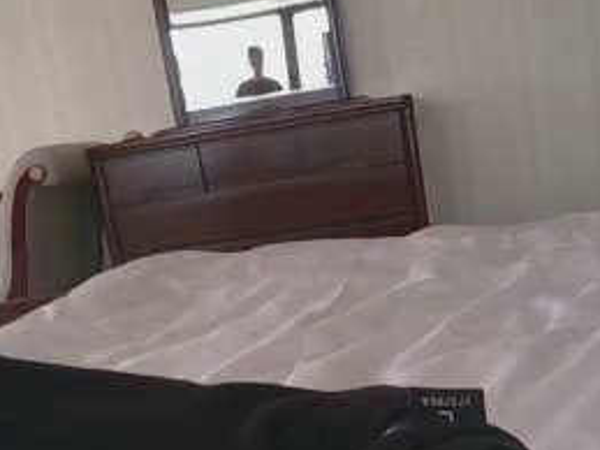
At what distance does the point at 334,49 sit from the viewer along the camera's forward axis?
3.575 metres

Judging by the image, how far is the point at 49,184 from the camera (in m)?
3.104

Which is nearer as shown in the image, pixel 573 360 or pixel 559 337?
pixel 573 360

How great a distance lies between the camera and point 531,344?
78.4 cm

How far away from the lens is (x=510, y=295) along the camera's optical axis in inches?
40.16

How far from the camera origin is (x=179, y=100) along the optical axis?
367.3 cm

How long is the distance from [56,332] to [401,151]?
7.046ft

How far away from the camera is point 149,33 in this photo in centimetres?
372.4

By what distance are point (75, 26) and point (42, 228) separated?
37.60 inches

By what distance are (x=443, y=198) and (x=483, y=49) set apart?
590mm

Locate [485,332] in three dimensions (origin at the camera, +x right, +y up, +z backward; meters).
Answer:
(0.177, -0.103, -0.853)

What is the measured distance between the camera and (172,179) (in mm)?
3290

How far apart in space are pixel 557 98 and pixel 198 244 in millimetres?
1495

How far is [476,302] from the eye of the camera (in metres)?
0.997

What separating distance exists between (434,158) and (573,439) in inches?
122.90

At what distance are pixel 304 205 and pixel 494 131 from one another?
88.5 cm

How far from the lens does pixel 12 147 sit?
3.852 m

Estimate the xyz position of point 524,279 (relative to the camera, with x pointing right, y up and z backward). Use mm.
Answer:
(278, -68, -1111)

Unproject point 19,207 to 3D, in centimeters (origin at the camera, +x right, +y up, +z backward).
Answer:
(-93.1, 5.1, -309.7)
